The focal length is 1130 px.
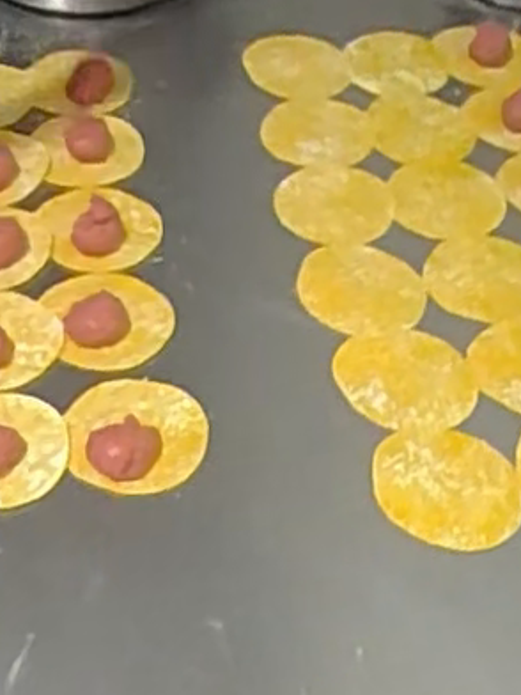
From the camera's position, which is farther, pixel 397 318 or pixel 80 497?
pixel 397 318

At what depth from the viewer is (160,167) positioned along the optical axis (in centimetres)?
81.8

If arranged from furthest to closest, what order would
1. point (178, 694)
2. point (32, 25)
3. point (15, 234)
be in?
point (32, 25) → point (15, 234) → point (178, 694)

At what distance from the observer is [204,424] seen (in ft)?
2.145

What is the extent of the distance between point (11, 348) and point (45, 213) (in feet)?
0.359

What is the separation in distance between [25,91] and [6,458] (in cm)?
32.3

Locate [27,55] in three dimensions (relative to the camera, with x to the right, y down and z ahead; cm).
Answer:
(-17.7, -22.1, 85.6)

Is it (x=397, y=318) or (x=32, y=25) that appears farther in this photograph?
(x=32, y=25)

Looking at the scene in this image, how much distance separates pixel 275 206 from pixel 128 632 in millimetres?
325

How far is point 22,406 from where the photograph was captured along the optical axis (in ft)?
2.130

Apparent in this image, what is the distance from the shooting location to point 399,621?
1.927ft

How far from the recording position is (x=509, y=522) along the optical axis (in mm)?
631

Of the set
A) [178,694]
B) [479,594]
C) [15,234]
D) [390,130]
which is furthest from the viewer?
[390,130]

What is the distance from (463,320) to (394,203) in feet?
0.353

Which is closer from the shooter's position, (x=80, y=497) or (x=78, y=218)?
(x=80, y=497)

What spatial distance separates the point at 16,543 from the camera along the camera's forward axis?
1.930ft

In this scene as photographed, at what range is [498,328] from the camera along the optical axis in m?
0.722

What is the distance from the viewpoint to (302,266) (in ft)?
2.442

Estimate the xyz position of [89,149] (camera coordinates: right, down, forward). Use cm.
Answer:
(-12.1, -13.9, 79.4)

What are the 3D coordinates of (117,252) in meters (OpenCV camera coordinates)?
(-0.093, -0.062, 0.735)

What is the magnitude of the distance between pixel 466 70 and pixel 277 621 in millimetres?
479

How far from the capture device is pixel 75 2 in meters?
0.917

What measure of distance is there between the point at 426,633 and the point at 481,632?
27 mm
